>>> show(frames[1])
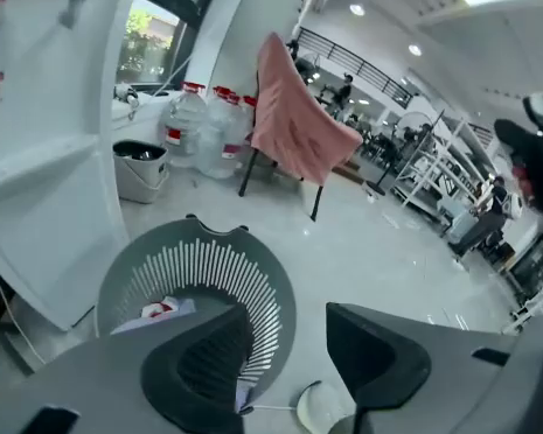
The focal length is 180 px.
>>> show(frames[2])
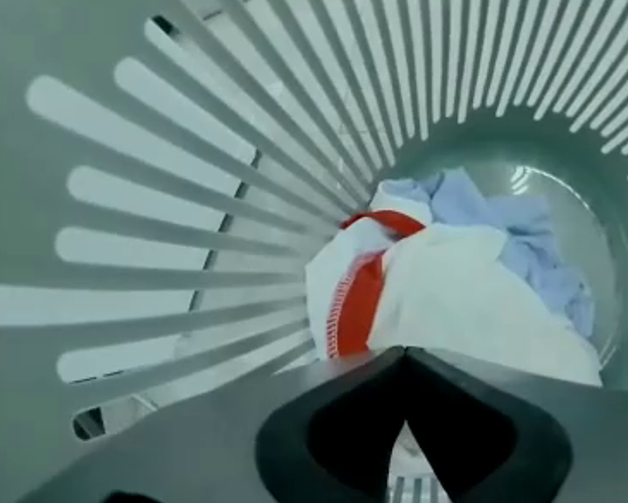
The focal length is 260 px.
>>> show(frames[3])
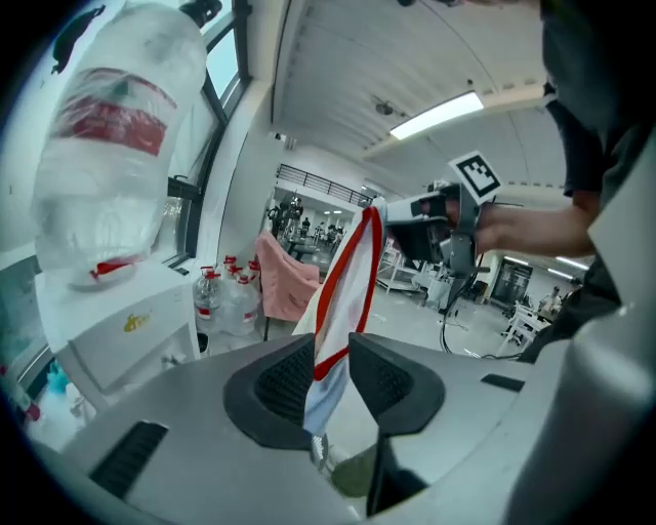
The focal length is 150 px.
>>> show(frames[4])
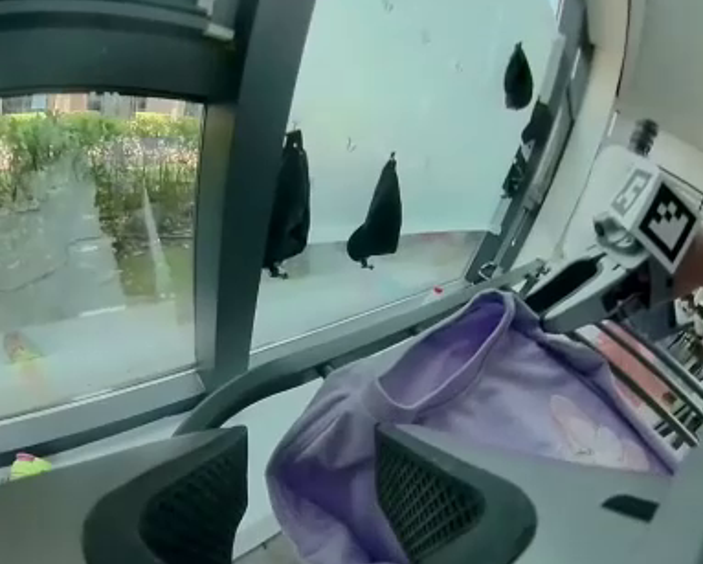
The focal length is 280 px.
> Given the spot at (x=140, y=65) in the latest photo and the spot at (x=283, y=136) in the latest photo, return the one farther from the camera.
the spot at (x=283, y=136) in the latest photo
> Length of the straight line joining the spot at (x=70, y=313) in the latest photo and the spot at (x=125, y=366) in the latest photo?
around 17.6 centimetres
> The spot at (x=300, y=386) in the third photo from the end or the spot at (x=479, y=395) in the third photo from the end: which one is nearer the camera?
the spot at (x=479, y=395) in the third photo from the end
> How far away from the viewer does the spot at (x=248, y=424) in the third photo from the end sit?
around 6.6 centimetres
